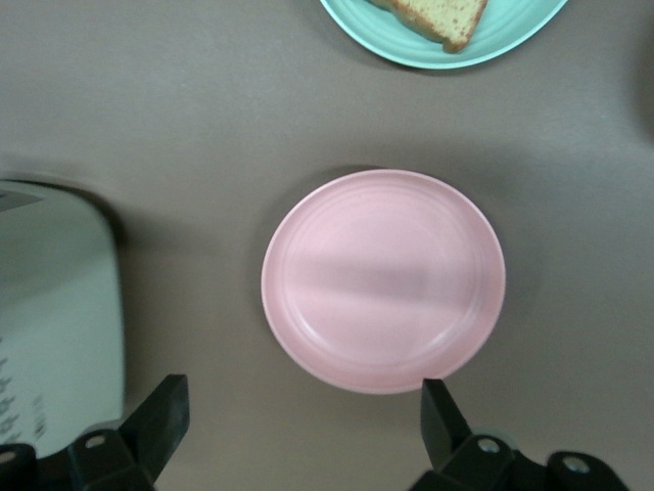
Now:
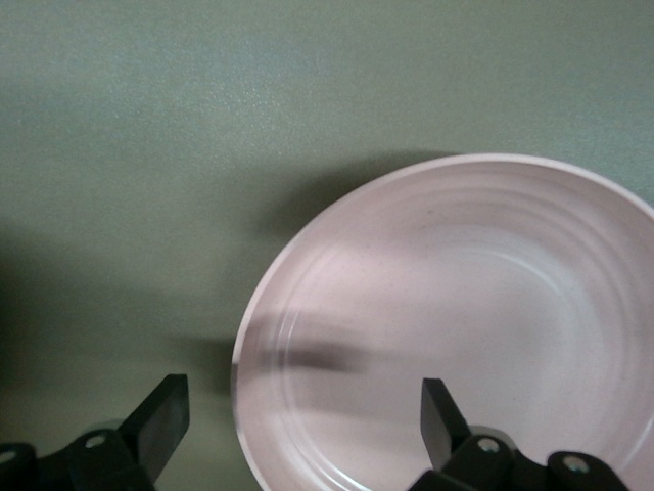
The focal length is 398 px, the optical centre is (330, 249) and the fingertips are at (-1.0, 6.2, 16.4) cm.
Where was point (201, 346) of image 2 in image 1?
[242, 266]
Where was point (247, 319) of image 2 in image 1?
[268, 253]
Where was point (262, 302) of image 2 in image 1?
[276, 241]
